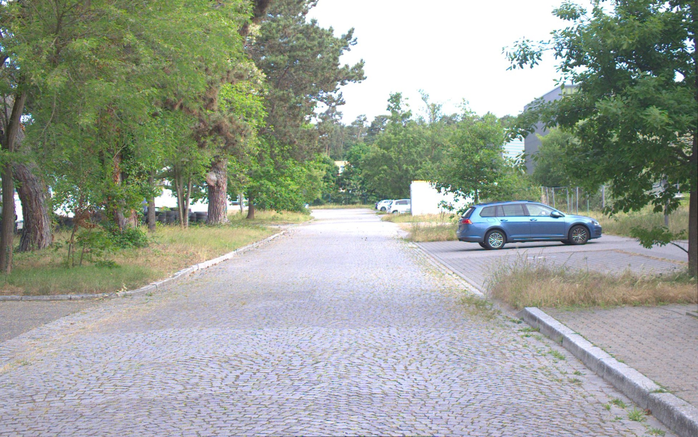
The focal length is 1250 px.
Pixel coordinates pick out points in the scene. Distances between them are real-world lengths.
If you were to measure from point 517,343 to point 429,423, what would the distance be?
502cm

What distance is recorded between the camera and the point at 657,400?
30.4ft

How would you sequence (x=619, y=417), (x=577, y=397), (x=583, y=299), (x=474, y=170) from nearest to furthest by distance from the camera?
(x=619, y=417) < (x=577, y=397) < (x=583, y=299) < (x=474, y=170)

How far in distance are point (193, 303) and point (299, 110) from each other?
1333 inches

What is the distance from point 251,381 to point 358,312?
255 inches

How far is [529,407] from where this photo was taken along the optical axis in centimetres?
952

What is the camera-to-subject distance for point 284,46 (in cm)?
5534

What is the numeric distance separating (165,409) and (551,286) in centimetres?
915

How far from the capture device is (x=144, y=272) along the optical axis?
2408 cm

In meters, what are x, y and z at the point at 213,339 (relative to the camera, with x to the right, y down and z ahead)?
(-1.48, 1.38, 13.82)

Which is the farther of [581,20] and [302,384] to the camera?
[581,20]

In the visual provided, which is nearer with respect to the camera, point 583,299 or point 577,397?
point 577,397

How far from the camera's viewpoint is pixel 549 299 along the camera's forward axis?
16.7 metres

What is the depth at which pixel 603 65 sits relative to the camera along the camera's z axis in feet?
57.1

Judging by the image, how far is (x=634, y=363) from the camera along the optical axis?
36.3 ft

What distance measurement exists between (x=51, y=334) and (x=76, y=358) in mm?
3224

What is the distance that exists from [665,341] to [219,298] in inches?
365

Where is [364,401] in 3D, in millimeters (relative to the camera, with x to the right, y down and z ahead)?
(138, 1431, 9607)

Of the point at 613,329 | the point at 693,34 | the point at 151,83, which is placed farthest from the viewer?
the point at 151,83

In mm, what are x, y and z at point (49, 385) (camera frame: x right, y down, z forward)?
(-2549, 1460, 10673)

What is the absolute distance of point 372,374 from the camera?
11.2 meters

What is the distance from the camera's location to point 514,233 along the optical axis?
38.9m

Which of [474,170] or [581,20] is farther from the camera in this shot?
[474,170]
